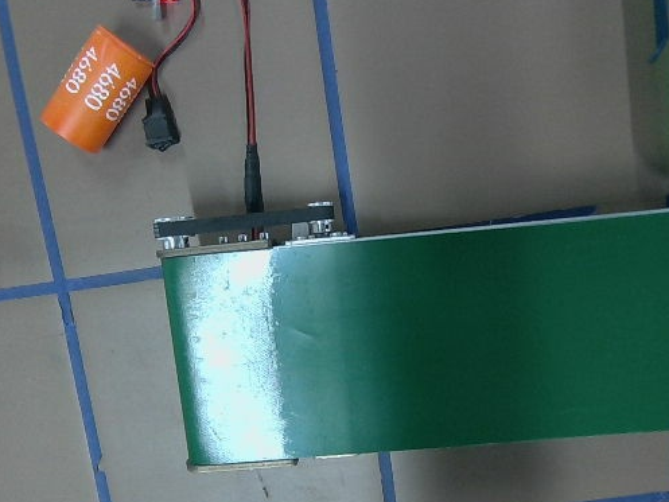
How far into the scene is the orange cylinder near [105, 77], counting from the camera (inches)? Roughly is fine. Roughly 17 in.
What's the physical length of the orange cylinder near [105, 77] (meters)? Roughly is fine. Roughly 0.08 m.
